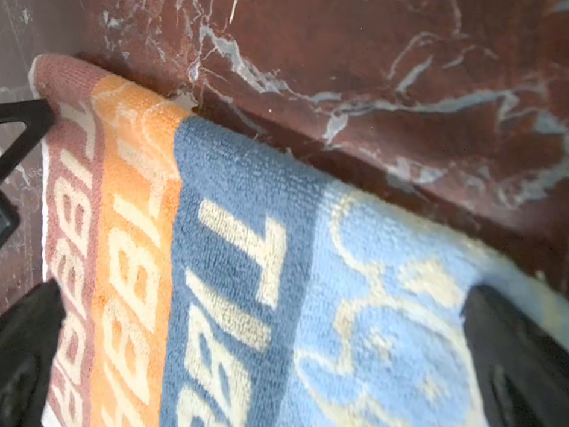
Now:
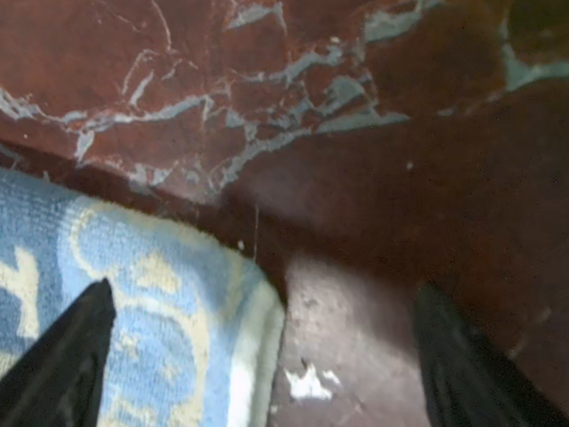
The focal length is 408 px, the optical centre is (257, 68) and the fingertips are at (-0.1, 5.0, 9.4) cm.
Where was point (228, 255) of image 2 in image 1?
[535, 287]
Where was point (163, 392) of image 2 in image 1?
[422, 411]
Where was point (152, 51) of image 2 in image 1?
[433, 34]
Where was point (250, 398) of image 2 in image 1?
out of view
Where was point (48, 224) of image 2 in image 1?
[306, 204]
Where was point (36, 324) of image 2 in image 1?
[276, 295]
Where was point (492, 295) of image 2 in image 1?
out of view
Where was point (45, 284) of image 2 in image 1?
[293, 260]
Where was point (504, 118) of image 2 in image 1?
out of view
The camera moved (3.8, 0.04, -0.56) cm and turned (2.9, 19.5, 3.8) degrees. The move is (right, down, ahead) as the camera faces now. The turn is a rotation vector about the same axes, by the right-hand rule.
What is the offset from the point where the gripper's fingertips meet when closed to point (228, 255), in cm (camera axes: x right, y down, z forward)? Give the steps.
In image 1: (535, 287)
Lens distortion: small
Without the rotation = (535, 287) rotated by (-2.9, -19.5, -3.8) degrees = (381, 266)
Shift in x = 381 − 228 = 153 px
Pixels from centre = 381 − 257 = 124 px
Depth = (focal length × move right − pixels from centre × move ahead) ÷ shift = (408 × 3.8 − 124 × (-0.56)) ÷ 153 = (1550.4 − (-69.44)) ÷ 153 = 1619.84 ÷ 153 = 10.6 cm
Right of the camera ≈ -0.7 cm
Down from the camera ≈ 4.5 cm
From the fingertips = (right, down, depth) − fingertips = (-0.7, 4.5, 10.6) − (-0.1, 5.0, 9.4) = (-0.6, -0.5, 1.2) cm
If I closed now, would that point be between the fingertips? maybe
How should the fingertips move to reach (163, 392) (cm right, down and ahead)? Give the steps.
In image 1: (422, 411)
Lens distortion: small
Without the rotation = (422, 411) rotated by (-2.9, -19.5, -3.8) degrees = (300, 410)
Shift in x = 300 − 163 = 137 px
Pixels from centre = 300 − 257 = 43 px
Depth = (focal length × move right − pixels from centre × move ahead) ÷ shift = (408 × 3.8 − 43 × (-0.56)) ÷ 137 = (1550.4 − (-24.08)) ÷ 137 = 1574.48 ÷ 137 = 11.5 cm
Right of the camera ≈ -2.6 cm
Down from the camera ≈ 8.6 cm
From the fingertips = (right, down, depth) − fingertips = (-2.6, 8.6, 11.5) − (-0.1, 5.0, 9.4) = (-2.5, 3.6, 2.1) cm
If I closed now, would that point be between the fingertips? no
